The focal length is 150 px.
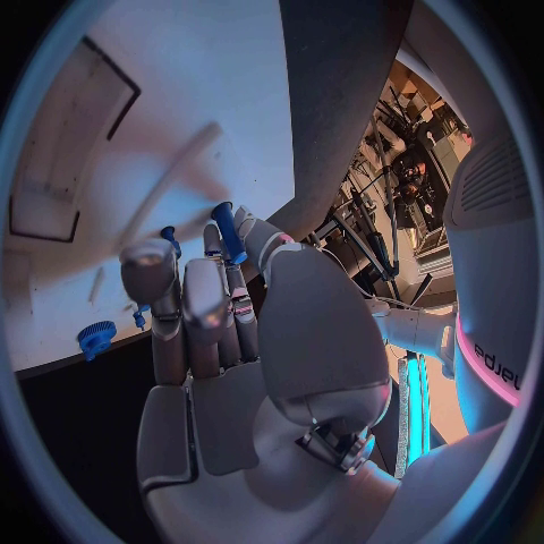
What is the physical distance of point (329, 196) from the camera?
1.133 feet

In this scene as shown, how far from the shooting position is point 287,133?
10.8cm

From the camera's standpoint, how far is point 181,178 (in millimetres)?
81

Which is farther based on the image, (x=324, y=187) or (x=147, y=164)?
(x=324, y=187)

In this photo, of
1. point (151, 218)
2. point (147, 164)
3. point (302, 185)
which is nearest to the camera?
point (147, 164)

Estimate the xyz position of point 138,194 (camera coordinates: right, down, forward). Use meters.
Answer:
(-0.078, -0.037, 0.069)

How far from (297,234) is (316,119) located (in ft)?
1.165

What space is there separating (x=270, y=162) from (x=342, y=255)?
1.526m

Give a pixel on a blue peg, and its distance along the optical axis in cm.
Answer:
[227, 230], 12.0 cm

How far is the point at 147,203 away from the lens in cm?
7.7

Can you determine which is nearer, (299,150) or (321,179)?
(299,150)

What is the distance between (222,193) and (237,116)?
2.16 inches

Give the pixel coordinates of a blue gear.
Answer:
[96, 338]

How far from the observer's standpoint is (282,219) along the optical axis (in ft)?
0.918

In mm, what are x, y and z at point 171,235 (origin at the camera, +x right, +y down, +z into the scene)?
(-74, -22, 103)

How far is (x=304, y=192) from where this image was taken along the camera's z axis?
0.237 metres

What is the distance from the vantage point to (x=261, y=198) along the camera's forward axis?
0.560ft

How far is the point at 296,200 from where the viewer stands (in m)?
0.243

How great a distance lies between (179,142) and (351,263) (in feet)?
5.288
